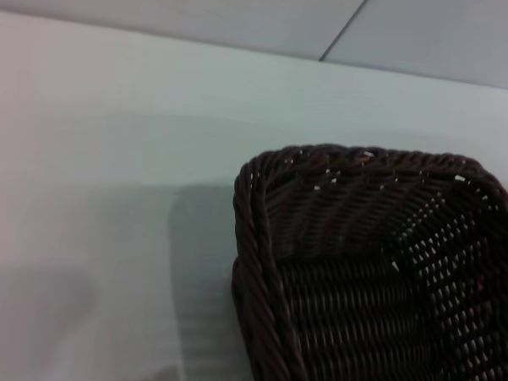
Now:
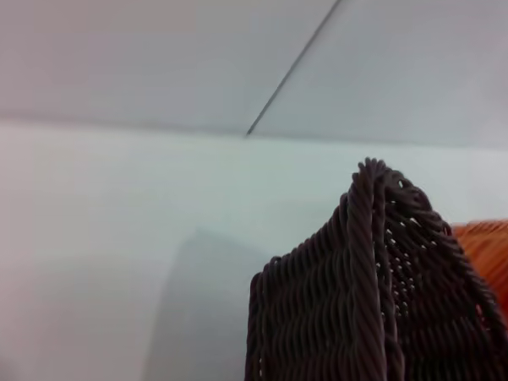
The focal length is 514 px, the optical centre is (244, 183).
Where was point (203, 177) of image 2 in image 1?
[271, 96]
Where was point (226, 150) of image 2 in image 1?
[296, 72]
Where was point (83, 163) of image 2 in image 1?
[154, 69]
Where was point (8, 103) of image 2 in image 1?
[86, 2]
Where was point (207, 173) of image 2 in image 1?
[276, 92]
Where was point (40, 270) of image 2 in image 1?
[109, 164]
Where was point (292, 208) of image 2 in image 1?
[360, 136]
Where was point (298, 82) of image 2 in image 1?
[381, 1]
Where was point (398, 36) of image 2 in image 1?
out of view
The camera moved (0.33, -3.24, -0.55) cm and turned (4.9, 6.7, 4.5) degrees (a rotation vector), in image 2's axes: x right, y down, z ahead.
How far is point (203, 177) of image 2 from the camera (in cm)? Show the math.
Same point in image 1: (271, 96)
Lens distortion: small
Corrected for the turn = (271, 96) rotated by (-4.9, -6.7, -4.5) degrees = (206, 141)
Disparity in y = 141 - 177 = -36 px
Pixels from centre = 141 - 183 = -42 px
Depth = (focal length * move down - pixels from centre * move ahead) / disparity = (514 * (-3.24) - (-42) * (-0.55)) / (-36) = (-1665.36 - 23.1) / (-36) = -1688.46 / (-36) = 46.9 cm
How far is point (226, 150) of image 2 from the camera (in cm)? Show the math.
Same point in image 1: (296, 72)
Lens distortion: small
Corrected for the turn = (296, 72) rotated by (-4.9, -6.7, -4.5) degrees = (228, 116)
Disparity in y = 116 - 150 = -34 px
Pixels from centre = 116 - 183 = -67 px
Depth = (focal length * move down - pixels from centre * move ahead) / disparity = (514 * (-3.24) - (-67) * (-0.55)) / (-34) = (-1665.36 - 36.85) / (-34) = -1702.21 / (-34) = 50.1 cm
